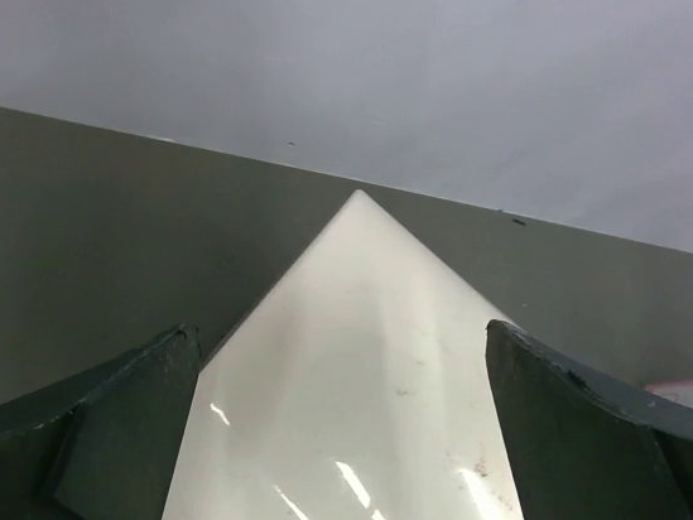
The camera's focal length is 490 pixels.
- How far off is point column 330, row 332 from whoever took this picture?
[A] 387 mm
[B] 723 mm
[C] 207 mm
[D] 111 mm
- [C]
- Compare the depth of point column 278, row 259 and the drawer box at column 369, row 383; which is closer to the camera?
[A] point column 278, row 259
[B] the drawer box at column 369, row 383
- [B]
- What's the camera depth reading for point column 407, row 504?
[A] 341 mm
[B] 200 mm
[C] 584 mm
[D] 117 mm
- [B]
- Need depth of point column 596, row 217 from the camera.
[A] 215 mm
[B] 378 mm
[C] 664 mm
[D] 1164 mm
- [C]
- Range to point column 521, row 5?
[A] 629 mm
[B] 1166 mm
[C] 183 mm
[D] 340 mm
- [D]
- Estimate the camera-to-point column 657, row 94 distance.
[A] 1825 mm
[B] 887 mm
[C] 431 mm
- [C]
